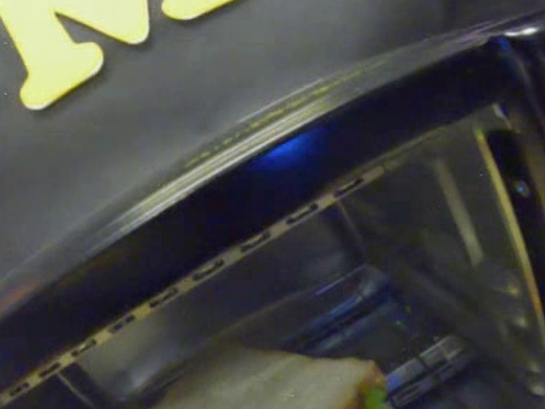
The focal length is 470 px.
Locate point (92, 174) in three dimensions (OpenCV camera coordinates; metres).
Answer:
(-0.205, -0.046, 0.494)

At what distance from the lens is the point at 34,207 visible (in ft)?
1.588

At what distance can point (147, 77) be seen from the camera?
0.497m

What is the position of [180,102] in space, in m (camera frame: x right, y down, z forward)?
(-0.103, -0.135, 0.500)

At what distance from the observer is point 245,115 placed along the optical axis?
1.652 ft

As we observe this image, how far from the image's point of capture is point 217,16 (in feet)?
1.637

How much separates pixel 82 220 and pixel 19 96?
200 mm

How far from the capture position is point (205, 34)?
1.638 feet

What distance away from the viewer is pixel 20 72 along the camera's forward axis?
1.586 ft

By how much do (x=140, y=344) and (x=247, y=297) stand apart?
0.132 meters

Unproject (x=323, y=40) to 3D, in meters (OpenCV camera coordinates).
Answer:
(0.057, -0.223, 0.501)

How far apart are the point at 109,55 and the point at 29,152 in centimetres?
15.9

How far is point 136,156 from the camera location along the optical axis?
19.60 inches

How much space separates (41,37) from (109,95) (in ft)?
0.473

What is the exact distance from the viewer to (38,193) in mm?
485

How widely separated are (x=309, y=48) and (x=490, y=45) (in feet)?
1.441

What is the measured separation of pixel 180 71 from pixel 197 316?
31.7 cm

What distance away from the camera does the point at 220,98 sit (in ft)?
1.645
